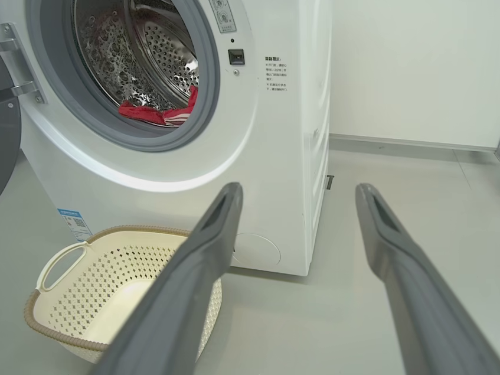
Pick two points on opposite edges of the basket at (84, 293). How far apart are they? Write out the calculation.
Physical span ≈ 21.7 cm
Endpoints: (53, 338), (134, 226)
Span in the image = √((134 − 53)² + (338 − 226)²) = 138 px
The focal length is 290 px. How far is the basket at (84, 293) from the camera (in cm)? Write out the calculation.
Distance = focal length × physical span ÷ span in the image = 290 × 21.7 ÷ 138 = 45.6 cm
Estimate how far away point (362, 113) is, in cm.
95.0
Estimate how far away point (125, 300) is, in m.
0.576
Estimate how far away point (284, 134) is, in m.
0.415
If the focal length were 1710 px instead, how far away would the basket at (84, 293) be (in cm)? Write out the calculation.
Distance = focal length × physical span ÷ span in the image = 1710 × 21.7 ÷ 138 = 268.9 cm
